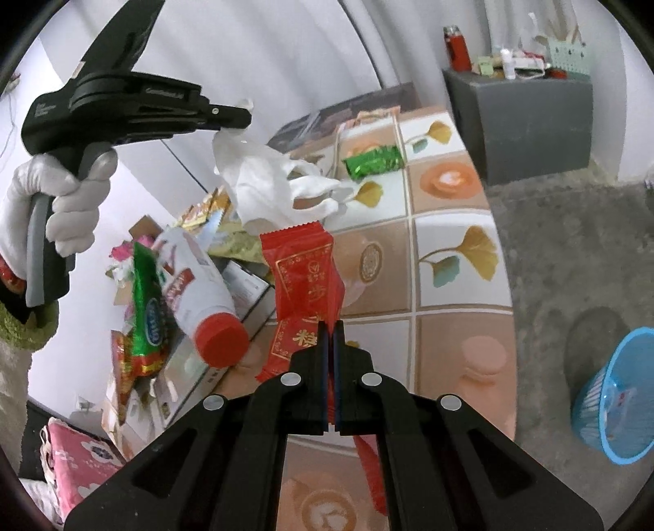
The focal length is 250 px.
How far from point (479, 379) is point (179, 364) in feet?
0.908

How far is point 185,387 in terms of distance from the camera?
19.9 centimetres

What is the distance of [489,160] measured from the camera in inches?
27.04

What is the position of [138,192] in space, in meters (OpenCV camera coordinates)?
(-1.021, -0.410, 1.001)

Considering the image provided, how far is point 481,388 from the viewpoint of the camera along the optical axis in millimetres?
129

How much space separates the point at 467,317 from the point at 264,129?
1.194 m

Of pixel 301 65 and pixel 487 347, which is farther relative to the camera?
pixel 301 65

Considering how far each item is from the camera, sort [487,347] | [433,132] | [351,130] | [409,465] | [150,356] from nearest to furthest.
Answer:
[409,465], [487,347], [150,356], [433,132], [351,130]

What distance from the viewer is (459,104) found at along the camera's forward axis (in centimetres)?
71.3

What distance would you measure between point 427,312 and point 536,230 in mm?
730

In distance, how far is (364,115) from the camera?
0.581m

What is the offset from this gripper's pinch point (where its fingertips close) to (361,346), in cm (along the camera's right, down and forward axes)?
(2.1, 2.0, 4.9)

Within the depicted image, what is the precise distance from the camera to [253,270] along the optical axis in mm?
260

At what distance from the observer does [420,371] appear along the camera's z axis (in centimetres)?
14.8

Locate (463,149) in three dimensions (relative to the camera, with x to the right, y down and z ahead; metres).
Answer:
(0.162, -0.149, 0.254)

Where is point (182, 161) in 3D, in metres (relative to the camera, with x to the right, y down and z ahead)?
(-0.880, -0.644, 1.198)

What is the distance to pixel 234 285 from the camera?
0.814 ft

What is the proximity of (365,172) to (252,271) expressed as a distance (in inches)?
7.09

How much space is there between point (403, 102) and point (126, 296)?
153.7cm

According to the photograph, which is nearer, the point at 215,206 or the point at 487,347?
the point at 487,347

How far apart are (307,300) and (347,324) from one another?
0.219ft

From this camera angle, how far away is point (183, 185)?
118.9 cm

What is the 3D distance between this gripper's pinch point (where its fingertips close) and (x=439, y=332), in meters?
0.079

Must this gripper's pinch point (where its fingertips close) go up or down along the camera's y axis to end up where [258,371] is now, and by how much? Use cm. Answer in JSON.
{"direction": "down", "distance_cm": 5.4}

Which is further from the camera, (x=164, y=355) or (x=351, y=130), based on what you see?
(x=351, y=130)

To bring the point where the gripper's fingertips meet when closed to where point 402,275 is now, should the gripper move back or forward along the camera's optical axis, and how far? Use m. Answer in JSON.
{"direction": "forward", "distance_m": 0.069}

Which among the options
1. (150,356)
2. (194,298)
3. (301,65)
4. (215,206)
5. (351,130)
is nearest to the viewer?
(194,298)
